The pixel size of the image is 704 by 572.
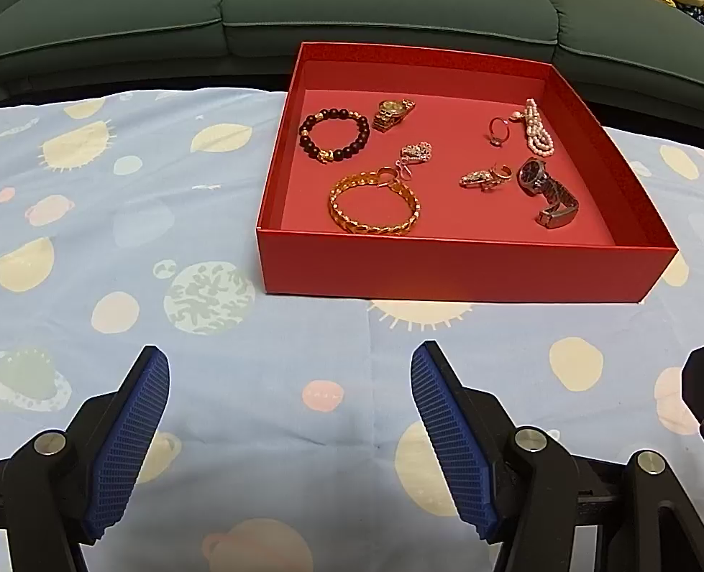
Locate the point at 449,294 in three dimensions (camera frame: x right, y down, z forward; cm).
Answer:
(5.3, 0.5, 23.9)

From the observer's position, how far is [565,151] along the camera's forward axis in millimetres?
344

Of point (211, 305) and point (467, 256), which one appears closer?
point (467, 256)

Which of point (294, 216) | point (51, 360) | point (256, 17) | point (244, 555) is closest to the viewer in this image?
point (244, 555)

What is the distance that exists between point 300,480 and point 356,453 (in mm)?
28

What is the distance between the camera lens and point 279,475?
0.597ft

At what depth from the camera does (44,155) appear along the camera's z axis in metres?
0.311

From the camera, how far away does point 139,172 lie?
0.303m

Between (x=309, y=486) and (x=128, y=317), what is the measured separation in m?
0.135

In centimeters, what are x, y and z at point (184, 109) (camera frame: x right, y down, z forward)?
(-14.9, -15.8, 35.9)

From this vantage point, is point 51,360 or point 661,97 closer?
point 51,360

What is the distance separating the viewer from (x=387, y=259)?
216 millimetres

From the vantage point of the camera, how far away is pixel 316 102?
367 millimetres

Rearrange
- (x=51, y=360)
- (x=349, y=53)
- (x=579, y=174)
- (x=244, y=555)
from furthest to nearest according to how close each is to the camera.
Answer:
(x=349, y=53) > (x=579, y=174) > (x=51, y=360) > (x=244, y=555)

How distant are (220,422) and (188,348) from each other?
46 mm

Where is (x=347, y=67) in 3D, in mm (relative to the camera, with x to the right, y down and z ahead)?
(0, -194, 365)

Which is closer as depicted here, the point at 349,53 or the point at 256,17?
the point at 349,53

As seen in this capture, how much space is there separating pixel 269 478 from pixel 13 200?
0.978ft

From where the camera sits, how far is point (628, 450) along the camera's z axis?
190 mm

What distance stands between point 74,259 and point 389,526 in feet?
0.794

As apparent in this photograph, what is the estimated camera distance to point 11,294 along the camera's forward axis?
22.5 cm

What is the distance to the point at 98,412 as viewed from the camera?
3.18 inches

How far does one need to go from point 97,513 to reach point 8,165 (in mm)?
388
